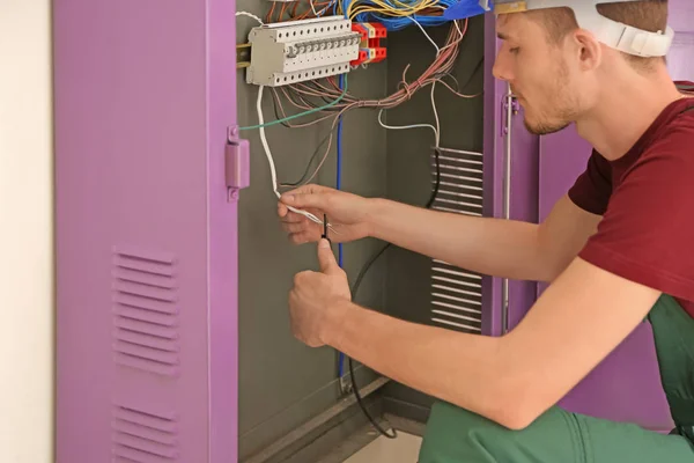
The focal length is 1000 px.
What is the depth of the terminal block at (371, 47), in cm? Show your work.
Endpoints: (367, 22), (367, 64)
Physical size ≈ 9.3 cm
Apparent size = 64 - 22 = 42 px
Distance = focal length · physical size / apparent size = 1000 · 9.3 / 42 = 221.4 cm
